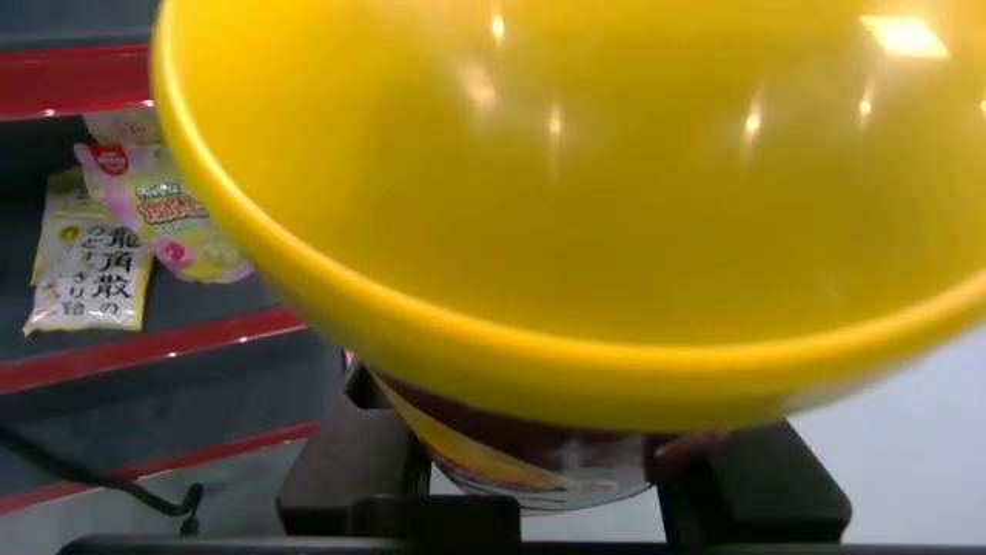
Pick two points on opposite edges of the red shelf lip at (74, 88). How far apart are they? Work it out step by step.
Real size ≈ 4.1 cm
Edge pixels: (72, 49), (76, 112)
Size in the image = √((76 - 72)² + (112 - 49)²) = 63 px
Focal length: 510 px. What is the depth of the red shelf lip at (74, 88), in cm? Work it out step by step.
Depth = focal length × real size / size in the image = 510 × 4.1 / 63 = 33.2 cm
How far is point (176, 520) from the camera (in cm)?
99.2
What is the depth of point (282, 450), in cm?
111.2
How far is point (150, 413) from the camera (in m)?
0.984
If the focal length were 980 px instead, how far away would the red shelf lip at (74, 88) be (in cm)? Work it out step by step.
Depth = focal length × real size / size in the image = 980 × 4.1 / 63 = 63.8 cm
